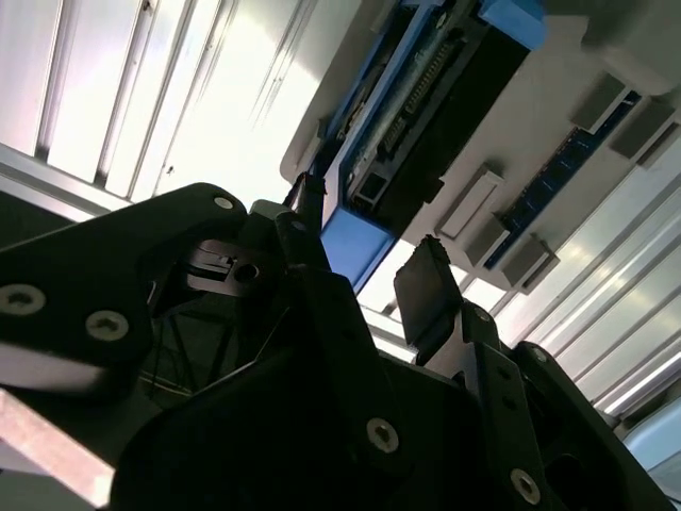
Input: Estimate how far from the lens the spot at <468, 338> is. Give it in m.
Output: Estimated at 0.106 m.
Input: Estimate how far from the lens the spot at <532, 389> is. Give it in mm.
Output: About 105 mm.
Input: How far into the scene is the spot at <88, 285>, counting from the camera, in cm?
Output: The depth is 6.7 cm.
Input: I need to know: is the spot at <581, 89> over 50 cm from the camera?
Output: no
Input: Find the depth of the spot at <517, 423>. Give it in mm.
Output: Somewhere near 79 mm.
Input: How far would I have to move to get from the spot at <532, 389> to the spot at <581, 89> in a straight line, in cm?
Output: Straight line: 22.8 cm.
